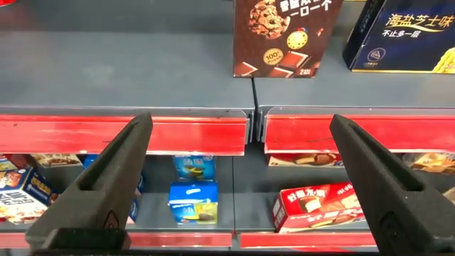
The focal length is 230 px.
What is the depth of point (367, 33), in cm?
23.2
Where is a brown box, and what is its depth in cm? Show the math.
Pixel: (283, 27)
Edge pixels: (234, 38), (328, 38)
Size in the image = 328 − 234 = 94 px
Actual size ≈ 9.0 cm
Distance from the camera = focal length × actual size / size in the image = 230 × 9.0 / 94 = 22.0 cm
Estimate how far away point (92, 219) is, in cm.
6.6
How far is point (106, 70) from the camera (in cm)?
26.2
